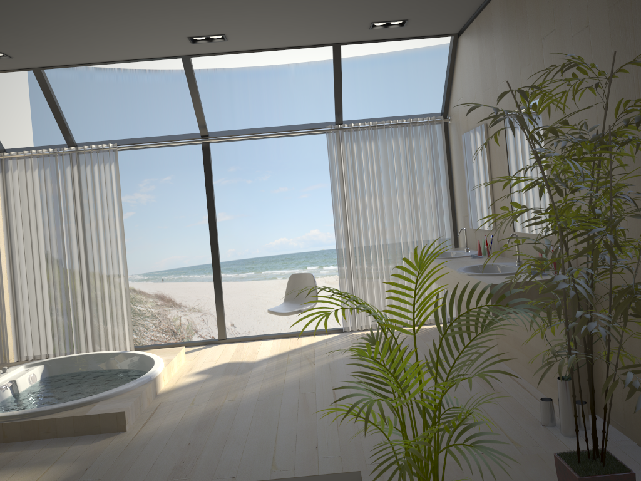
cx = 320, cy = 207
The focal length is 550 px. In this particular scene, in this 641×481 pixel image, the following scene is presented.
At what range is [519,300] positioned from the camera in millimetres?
1964

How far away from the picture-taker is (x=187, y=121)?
15567 millimetres

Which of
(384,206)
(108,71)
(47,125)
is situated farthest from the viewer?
(108,71)

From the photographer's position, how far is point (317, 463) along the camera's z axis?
9.12 feet

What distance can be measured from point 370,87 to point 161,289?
26.6 feet

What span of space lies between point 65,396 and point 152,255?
11200 mm

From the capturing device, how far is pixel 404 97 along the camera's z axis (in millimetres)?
15584

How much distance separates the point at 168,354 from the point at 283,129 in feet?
7.94

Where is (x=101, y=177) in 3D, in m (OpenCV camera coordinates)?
(-2.18, -0.29, 5.50)

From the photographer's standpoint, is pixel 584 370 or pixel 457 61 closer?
pixel 584 370

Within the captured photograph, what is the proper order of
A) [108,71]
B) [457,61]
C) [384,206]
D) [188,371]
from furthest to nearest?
1. [108,71]
2. [384,206]
3. [457,61]
4. [188,371]

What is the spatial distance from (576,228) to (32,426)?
3328mm

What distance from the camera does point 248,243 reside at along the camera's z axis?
1583cm

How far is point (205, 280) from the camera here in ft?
51.1

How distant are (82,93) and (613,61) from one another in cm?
1461

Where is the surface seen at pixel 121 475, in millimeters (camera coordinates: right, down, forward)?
(-1018, 1374, 2839)

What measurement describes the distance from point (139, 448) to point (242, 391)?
995 millimetres

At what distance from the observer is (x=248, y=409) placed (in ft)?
12.0

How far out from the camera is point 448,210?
558 centimetres

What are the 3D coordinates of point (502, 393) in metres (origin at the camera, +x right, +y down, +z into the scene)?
(1.16, 1.19, 3.55)

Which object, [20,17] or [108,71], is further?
[108,71]

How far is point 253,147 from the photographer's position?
52.1 ft

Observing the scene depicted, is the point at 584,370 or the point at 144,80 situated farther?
the point at 144,80
